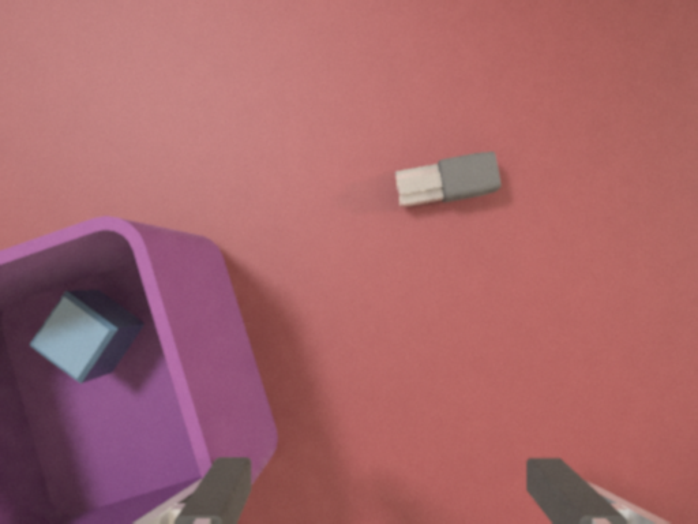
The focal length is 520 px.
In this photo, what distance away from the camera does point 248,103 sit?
198 mm

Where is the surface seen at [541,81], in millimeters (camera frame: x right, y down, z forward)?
(69, -65, 188)

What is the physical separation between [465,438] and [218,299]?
10.0 cm

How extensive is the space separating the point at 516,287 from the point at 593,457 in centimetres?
6.5

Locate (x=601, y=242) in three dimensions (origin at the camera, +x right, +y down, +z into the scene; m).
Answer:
(0.089, -0.007, 0.185)

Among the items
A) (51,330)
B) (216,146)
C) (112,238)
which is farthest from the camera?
(216,146)

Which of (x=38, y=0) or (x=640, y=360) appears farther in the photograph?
(x=38, y=0)

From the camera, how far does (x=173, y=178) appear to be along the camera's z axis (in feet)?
0.655

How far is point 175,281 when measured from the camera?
14.8 cm

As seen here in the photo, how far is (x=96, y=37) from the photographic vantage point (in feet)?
0.669

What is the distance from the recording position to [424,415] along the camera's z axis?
0.619 ft

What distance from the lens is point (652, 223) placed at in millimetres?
183

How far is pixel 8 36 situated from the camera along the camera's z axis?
20.7cm

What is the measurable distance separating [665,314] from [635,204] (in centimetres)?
4.0

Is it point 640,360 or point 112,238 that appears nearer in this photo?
point 112,238

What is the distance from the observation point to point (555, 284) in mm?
186

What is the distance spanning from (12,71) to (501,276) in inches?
8.05

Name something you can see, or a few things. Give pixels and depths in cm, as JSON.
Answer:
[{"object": "plug", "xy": [450, 179], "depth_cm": 17.7}, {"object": "cube", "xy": [87, 335], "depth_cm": 17.4}, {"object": "bin", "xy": [132, 410], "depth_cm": 19.5}]
